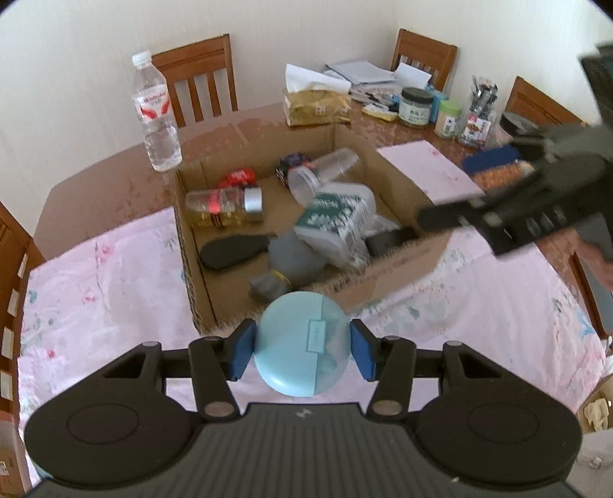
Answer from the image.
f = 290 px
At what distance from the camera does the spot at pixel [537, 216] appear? 92 mm
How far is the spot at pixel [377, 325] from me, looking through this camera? 273 mm
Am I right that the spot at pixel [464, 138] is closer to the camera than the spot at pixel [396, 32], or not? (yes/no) Yes
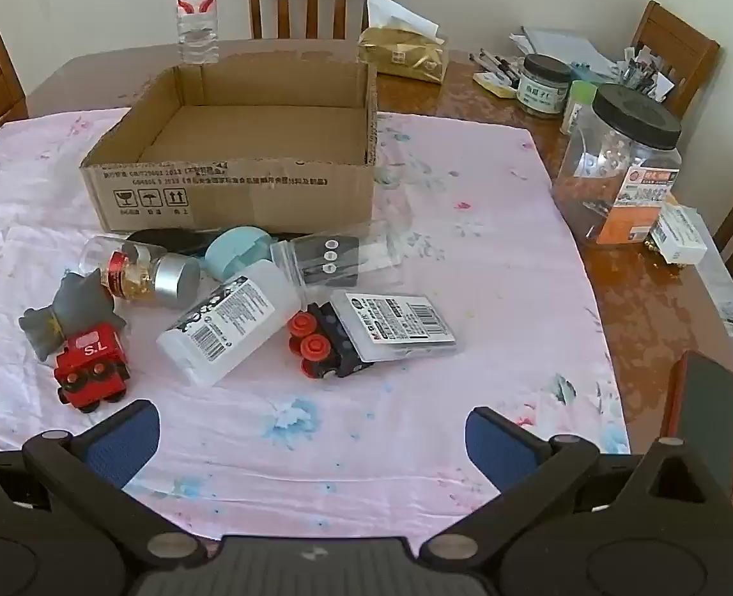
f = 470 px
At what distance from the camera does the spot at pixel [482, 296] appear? 380 mm
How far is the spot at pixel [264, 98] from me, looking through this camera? 544 mm
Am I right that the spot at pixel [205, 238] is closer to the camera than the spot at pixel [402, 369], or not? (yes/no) No
